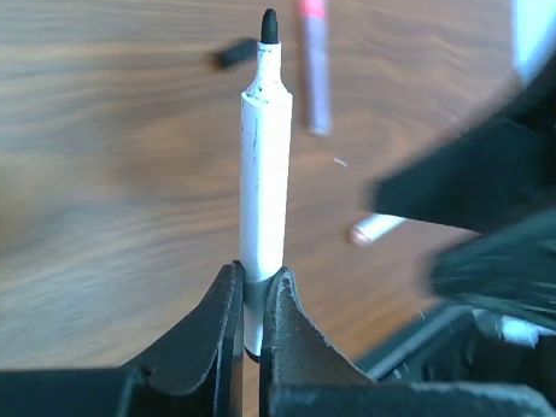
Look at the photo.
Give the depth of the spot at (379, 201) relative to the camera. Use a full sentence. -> In this image, the depth of the spot at (379, 201) is roughly 20.3 centimetres.
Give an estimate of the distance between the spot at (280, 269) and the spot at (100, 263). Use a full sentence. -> The estimated distance from the spot at (100, 263) to the spot at (280, 269) is 12.3 centimetres.
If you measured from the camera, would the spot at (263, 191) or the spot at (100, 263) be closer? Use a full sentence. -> Of the spot at (263, 191) and the spot at (100, 263), nearest the camera position is the spot at (263, 191).
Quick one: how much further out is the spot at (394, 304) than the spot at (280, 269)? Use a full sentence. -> Subtracting the depth of the spot at (280, 269) from that of the spot at (394, 304) gives 28.9 centimetres.
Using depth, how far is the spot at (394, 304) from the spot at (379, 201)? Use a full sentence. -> The vector from the spot at (394, 304) to the spot at (379, 201) has a length of 24.8 centimetres.
